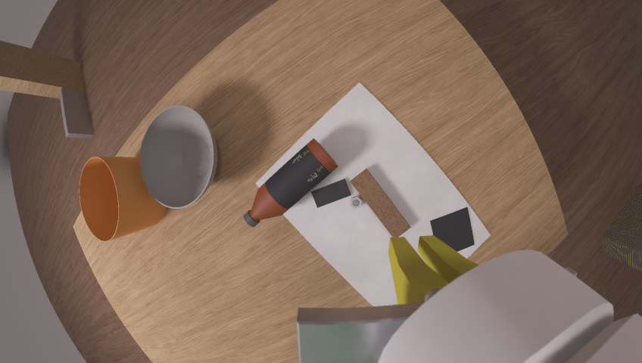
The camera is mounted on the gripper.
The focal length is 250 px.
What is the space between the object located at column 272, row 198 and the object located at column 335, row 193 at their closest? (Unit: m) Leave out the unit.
0.01
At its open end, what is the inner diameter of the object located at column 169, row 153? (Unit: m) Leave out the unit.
0.19
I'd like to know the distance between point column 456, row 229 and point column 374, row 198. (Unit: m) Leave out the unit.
0.18
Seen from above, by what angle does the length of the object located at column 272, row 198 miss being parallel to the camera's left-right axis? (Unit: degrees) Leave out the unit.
41
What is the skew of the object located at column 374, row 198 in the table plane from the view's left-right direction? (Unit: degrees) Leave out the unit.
52
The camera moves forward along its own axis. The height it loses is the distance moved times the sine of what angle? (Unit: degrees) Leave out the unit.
81
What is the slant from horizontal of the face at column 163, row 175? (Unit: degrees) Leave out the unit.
52
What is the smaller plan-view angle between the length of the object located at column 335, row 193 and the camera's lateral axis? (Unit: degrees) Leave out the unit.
22
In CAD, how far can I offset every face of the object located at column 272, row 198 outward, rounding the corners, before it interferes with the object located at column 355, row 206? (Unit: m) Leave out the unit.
0.06
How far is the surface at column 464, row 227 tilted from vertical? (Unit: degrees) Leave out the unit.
90
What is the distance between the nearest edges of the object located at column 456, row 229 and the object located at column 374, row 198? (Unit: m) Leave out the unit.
0.04
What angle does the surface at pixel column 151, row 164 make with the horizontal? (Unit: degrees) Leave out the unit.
64
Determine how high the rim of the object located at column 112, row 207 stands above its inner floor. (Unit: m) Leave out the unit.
0.15
